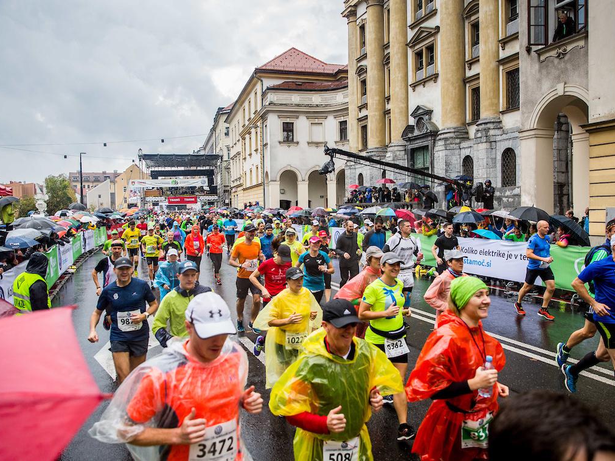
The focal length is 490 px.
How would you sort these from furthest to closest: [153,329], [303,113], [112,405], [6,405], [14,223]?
[303,113], [14,223], [153,329], [112,405], [6,405]

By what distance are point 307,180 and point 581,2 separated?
1453 inches

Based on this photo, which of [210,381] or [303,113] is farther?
[303,113]

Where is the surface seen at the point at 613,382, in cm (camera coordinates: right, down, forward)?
(391, 194, 623)

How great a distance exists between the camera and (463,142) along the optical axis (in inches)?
1055

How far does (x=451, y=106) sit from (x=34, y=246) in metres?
22.0

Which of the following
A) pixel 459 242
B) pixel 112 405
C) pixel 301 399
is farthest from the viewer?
pixel 459 242

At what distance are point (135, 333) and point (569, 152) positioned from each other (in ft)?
81.1

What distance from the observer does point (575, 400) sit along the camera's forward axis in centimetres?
159

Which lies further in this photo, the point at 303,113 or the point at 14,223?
the point at 303,113

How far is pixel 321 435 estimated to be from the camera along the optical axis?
2990mm

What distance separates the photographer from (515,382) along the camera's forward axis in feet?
20.5

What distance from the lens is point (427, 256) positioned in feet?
54.6

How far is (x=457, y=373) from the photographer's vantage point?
327cm

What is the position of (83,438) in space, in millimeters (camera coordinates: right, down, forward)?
(-2413, 2240, 5315)

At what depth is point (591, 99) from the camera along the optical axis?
15.4 metres

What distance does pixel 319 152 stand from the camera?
5299 cm

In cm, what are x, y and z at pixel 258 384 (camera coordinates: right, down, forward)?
(-66, 207, 661)

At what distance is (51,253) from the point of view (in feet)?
48.9

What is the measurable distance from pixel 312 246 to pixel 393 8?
28783mm

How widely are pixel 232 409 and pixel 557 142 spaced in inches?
1011

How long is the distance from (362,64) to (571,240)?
28.7 m
